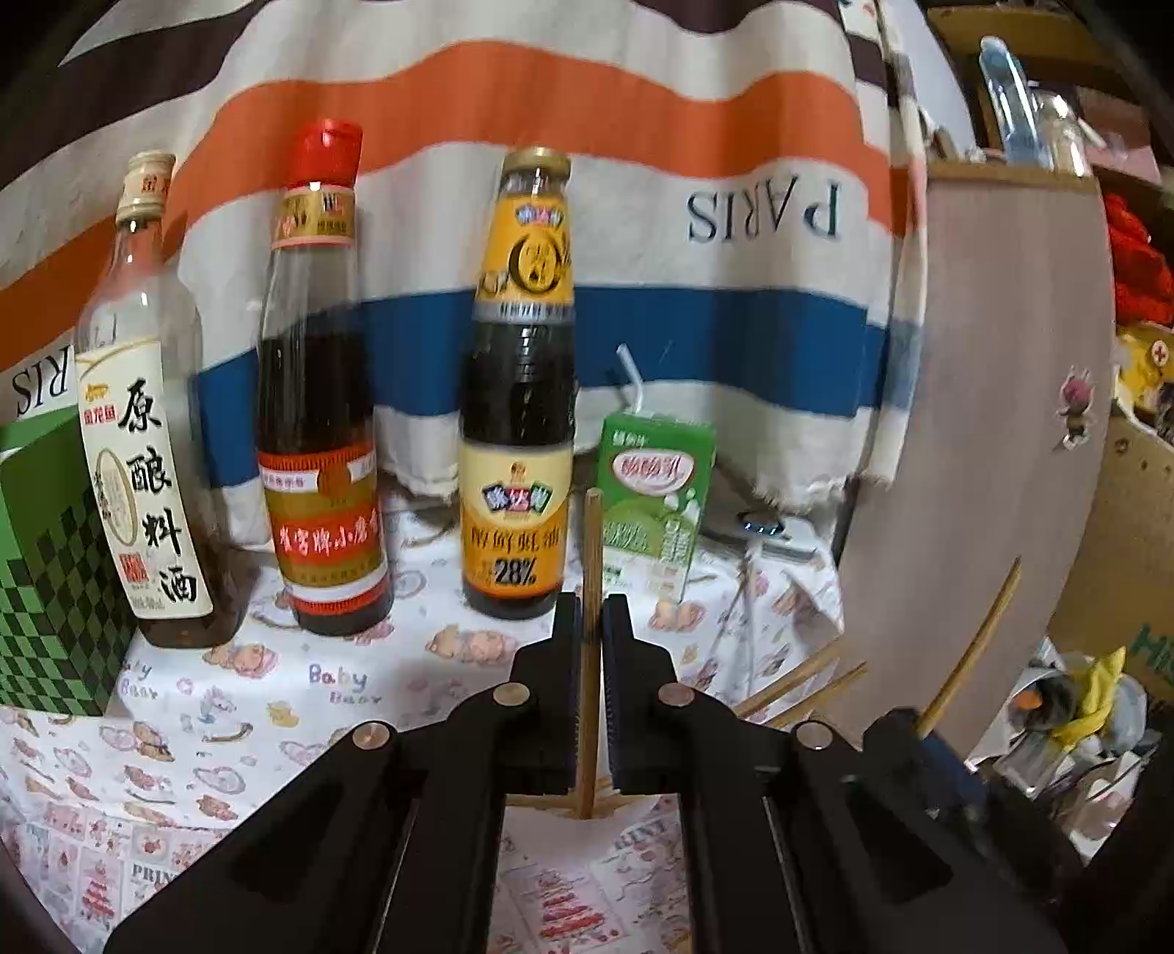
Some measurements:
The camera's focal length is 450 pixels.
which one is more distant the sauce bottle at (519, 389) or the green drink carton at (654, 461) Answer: the green drink carton
